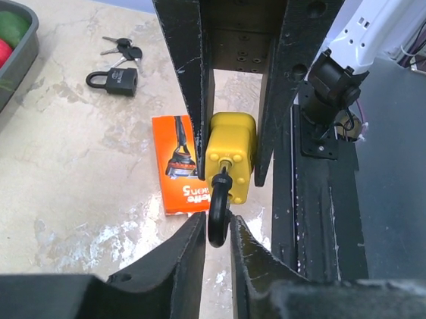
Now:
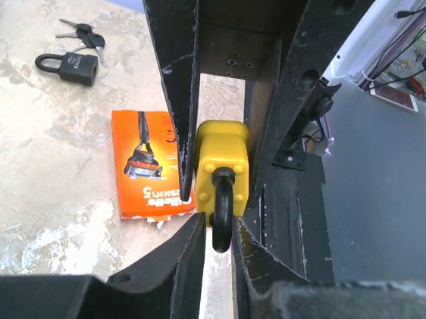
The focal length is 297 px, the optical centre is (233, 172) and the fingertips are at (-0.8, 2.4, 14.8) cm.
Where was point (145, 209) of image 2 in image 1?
[186, 205]
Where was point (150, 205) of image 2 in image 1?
[190, 202]
